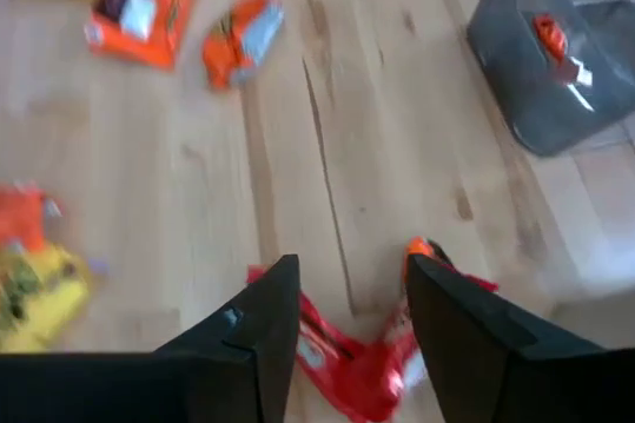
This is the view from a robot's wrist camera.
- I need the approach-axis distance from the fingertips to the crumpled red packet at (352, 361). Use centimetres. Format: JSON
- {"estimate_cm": 4.4}
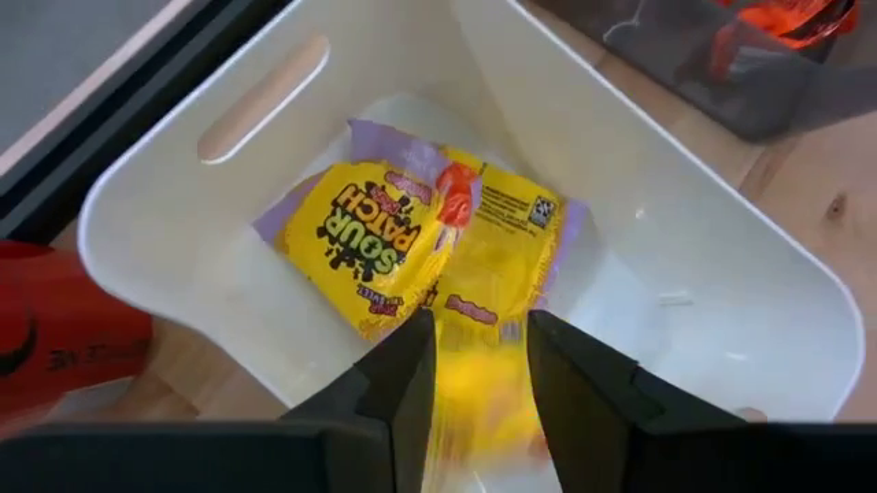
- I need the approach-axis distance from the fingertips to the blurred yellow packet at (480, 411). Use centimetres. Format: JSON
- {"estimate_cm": 4.3}
